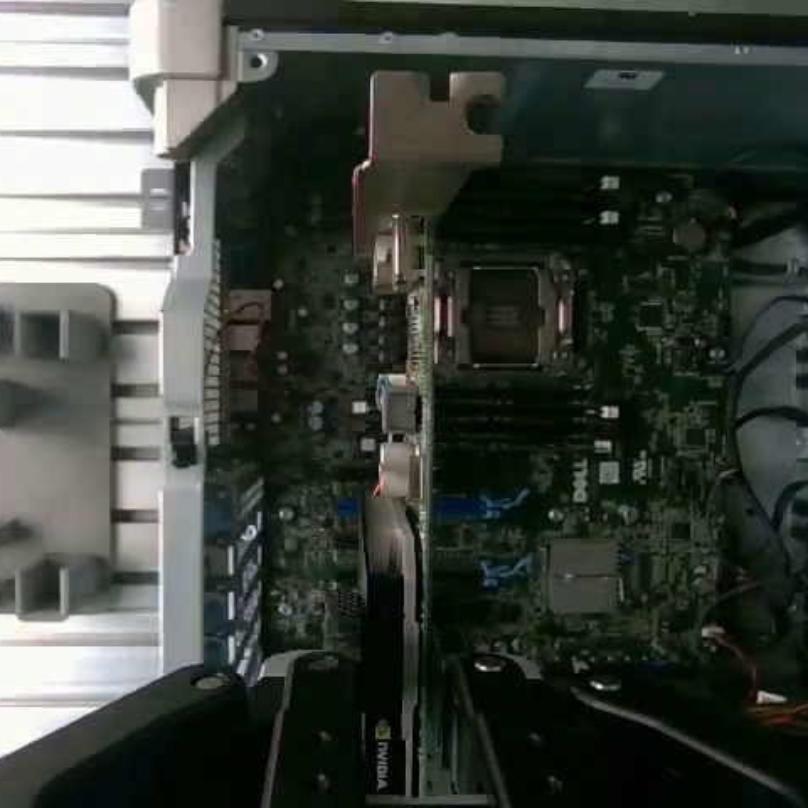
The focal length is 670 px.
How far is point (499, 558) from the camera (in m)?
0.406
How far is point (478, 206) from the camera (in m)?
0.399
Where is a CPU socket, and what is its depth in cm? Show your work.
Location: (512, 307)
Endpoints: (453, 312), (571, 312)
Size in the image = 571 - 453 = 118 px
Real size ≈ 7.1 cm
Depth = focal length · real size / size in the image = 670 · 7.1 / 118 = 40.3 cm
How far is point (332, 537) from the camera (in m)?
0.404
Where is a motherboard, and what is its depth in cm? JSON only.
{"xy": [579, 281], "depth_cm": 40.3}
